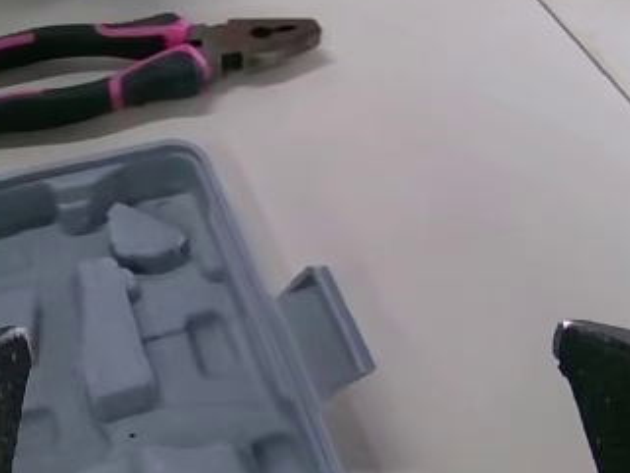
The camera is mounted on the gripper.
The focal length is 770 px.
Depth-wise, which is further back, point x=456, y=154 or point x=201, y=413?
a) point x=201, y=413
b) point x=456, y=154

b

Which is nearer in depth, point x=344, y=185 or point x=289, y=285?
a) point x=344, y=185
b) point x=289, y=285

b

What's the depth to point x=473, y=293?
a) 27.2 cm
b) 19.2 cm

a

depth of point x=124, y=417
a) 12.0 cm
b) 22.6 cm

b

